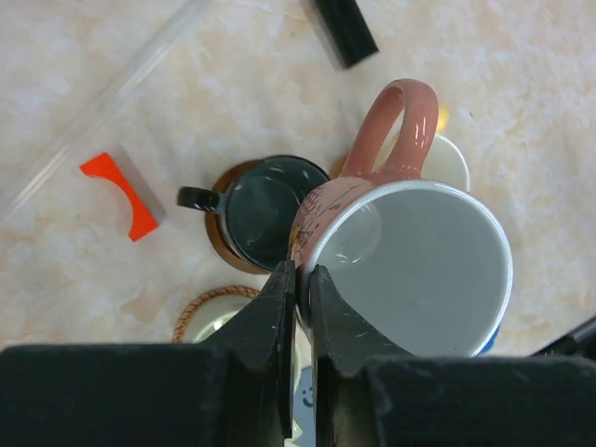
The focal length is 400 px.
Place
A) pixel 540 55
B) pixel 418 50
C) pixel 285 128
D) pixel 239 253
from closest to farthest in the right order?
pixel 239 253 → pixel 285 128 → pixel 418 50 → pixel 540 55

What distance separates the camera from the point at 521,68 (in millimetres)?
481

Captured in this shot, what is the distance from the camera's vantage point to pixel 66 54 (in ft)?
1.124

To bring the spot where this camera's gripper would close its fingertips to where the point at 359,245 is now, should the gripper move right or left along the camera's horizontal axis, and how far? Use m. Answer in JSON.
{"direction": "right", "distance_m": 0.032}

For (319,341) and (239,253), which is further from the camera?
(239,253)

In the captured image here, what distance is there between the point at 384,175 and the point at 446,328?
6.9cm

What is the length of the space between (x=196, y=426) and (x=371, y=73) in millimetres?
439

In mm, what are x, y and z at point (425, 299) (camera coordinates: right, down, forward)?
(56, 34, 178)

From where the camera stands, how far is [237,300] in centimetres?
34.2

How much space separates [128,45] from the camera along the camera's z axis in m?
0.356

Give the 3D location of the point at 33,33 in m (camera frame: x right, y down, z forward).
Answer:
(-0.221, -0.159, 0.336)

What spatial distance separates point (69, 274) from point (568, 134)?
585mm

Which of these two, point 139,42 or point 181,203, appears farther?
point 139,42

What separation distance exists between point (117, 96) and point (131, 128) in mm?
30

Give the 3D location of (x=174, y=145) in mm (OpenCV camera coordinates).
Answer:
(-113, -71, 369)

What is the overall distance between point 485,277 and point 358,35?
0.308 meters

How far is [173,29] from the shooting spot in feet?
1.205

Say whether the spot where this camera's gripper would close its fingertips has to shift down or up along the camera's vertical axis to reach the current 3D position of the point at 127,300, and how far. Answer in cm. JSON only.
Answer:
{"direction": "down", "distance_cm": 4.9}

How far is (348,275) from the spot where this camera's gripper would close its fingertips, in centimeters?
7.0

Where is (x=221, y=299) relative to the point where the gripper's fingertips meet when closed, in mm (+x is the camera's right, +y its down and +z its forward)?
(-68, 47, 202)

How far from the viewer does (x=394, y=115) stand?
159 millimetres

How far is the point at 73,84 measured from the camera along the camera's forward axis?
0.345m

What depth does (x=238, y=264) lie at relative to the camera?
1.246 feet

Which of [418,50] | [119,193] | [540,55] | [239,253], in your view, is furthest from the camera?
[540,55]

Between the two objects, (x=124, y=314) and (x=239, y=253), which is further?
(x=124, y=314)

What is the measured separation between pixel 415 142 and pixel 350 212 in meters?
0.042

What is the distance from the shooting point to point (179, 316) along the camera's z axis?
1.219 feet
